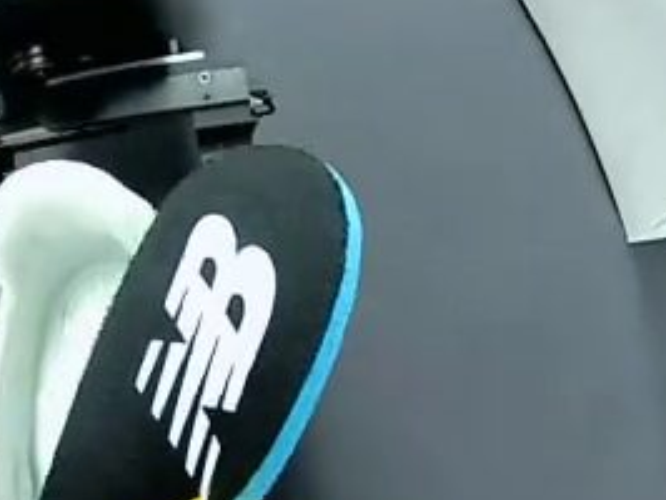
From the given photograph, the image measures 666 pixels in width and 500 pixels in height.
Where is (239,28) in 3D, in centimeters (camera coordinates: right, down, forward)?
(-5.1, -13.5, 29.4)

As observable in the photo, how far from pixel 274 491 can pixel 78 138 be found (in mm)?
166

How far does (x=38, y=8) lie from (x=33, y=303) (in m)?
0.087

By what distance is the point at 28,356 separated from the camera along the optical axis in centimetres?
14.1

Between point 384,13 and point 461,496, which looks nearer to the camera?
point 461,496

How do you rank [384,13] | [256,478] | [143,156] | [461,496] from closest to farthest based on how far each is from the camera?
1. [256,478]
2. [143,156]
3. [461,496]
4. [384,13]

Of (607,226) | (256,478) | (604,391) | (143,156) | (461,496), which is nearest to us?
(256,478)

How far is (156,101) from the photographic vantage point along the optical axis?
0.169 m

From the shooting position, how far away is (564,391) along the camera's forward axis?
23.3 cm

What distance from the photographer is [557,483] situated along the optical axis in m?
0.218

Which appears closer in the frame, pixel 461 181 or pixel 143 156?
pixel 143 156

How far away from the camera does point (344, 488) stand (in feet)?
0.694

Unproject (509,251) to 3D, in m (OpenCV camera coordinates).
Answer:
(0.089, -0.001, 0.255)

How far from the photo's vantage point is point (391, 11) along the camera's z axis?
306 mm

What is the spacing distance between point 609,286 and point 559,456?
0.092 m

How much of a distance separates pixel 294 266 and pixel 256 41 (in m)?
0.230

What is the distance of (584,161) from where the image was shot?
0.911 feet

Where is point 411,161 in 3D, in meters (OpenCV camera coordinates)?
(0.041, -0.046, 0.268)

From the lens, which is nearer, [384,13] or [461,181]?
[461,181]

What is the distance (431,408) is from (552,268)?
9.5cm

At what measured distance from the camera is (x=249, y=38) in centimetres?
29.1

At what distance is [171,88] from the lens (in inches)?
6.69

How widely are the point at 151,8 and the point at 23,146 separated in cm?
8.0
